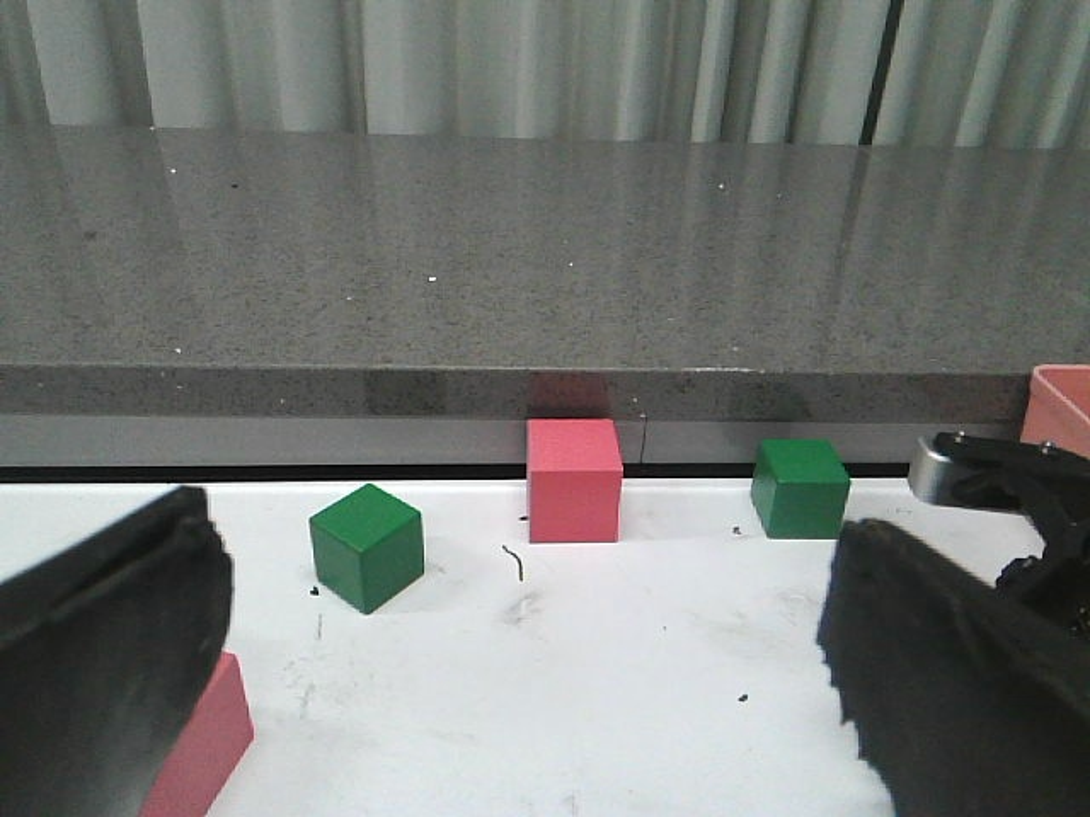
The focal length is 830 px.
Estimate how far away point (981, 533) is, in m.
0.575
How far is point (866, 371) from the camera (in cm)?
57.9
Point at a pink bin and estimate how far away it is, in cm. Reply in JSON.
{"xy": [1058, 416], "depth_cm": 54.4}
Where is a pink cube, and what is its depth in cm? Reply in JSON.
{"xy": [573, 455], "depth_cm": 54.0}
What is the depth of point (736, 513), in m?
0.588
